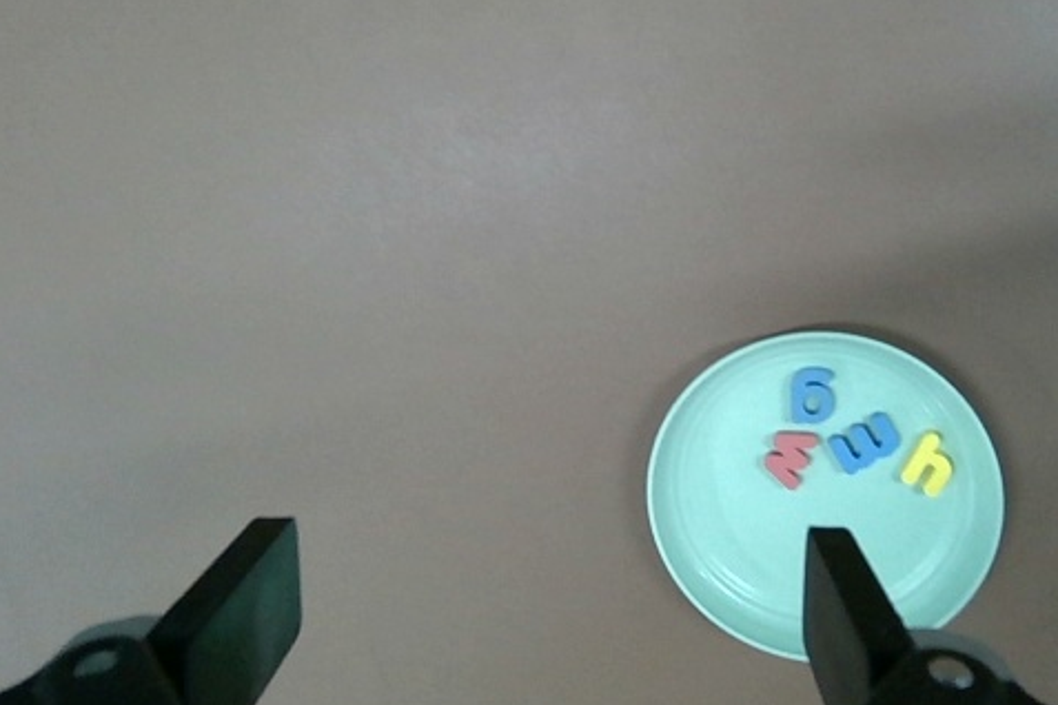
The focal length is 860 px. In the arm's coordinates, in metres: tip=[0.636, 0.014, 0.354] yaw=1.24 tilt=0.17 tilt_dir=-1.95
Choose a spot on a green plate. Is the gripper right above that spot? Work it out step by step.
Green plate: pixel (744, 559)
Where the gripper would land: (695, 298)
Offset right in the image: about 0.029 m
Offset up in the image: about -0.161 m
Image right, in the arm's axes = (cos(yaw), sin(yaw)) = (cos(1.24), sin(1.24)) = (0.325, 0.946)
Image up, in the arm's axes = (-sin(yaw), cos(yaw)) = (-0.946, 0.325)
Move = offset right * image right + offset up * image up = 0.029 * (0.325, 0.946) + (-0.161) * (-0.946, 0.325) = (0.162, -0.025) m
Target = tip + move = (0.636, 0.014) + (0.162, -0.025) = (0.798, -0.011) m
Length of the move = sqrt(0.162^2 + (-0.025)^2) = 0.164 m
Lined up (within 0.02 m)? 0.164 >= 0.02, so no
